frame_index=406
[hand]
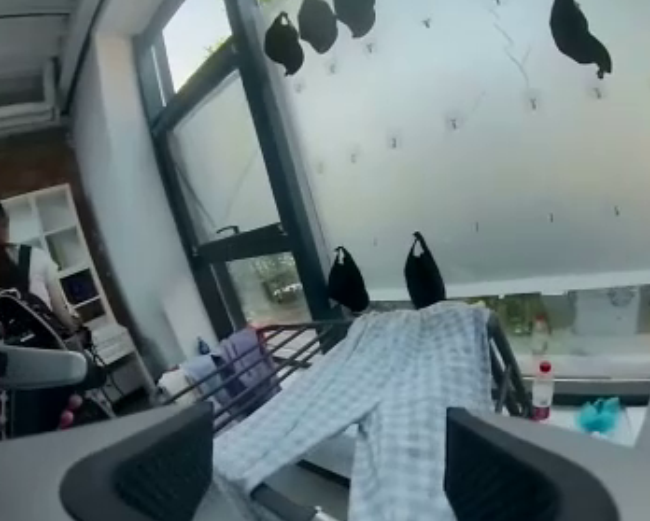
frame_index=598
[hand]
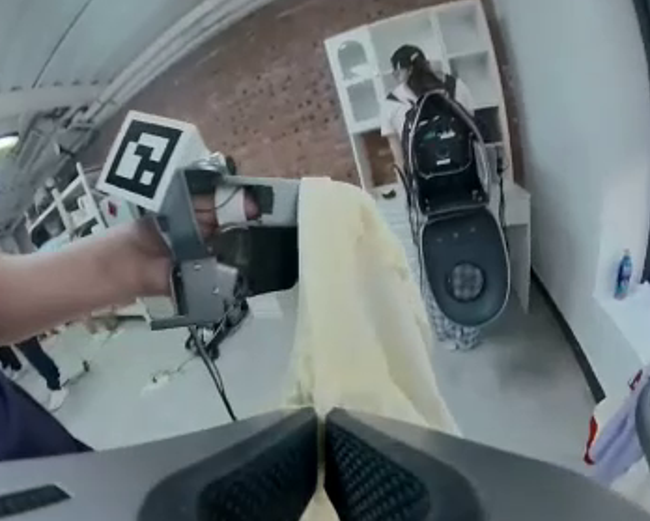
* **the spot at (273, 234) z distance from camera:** 20.6 cm
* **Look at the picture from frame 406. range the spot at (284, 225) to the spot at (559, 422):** 118.2 cm
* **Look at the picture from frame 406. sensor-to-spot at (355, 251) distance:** 107.2 cm
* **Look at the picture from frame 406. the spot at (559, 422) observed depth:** 64.4 cm
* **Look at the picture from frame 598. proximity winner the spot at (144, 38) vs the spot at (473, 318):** The spot at (473, 318)
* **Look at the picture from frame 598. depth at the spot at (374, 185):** 218.6 cm
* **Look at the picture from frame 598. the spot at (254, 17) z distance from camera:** 194.6 cm
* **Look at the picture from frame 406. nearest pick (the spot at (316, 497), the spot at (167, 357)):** The spot at (316, 497)
